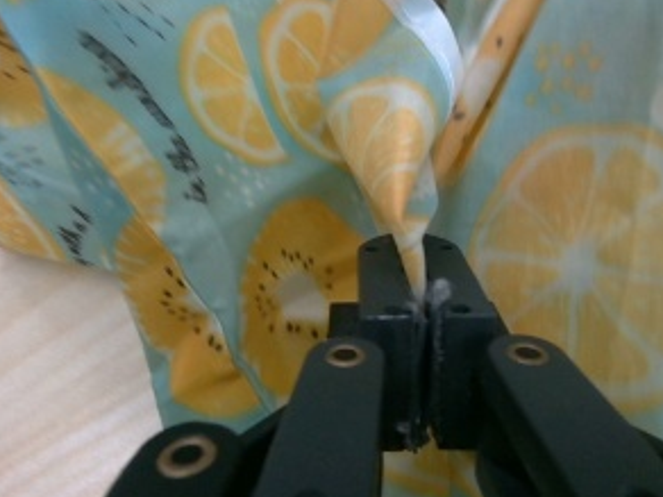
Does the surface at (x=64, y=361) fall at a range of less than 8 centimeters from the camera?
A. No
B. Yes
A
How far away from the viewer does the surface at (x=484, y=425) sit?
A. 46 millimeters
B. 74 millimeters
B
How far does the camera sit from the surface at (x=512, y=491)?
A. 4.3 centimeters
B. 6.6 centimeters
B
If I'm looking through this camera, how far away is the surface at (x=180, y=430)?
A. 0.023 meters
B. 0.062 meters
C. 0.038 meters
B
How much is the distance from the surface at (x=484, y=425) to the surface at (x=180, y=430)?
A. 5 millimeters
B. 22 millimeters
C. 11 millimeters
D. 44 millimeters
D
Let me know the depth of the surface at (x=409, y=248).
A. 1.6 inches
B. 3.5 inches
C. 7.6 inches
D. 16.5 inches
B
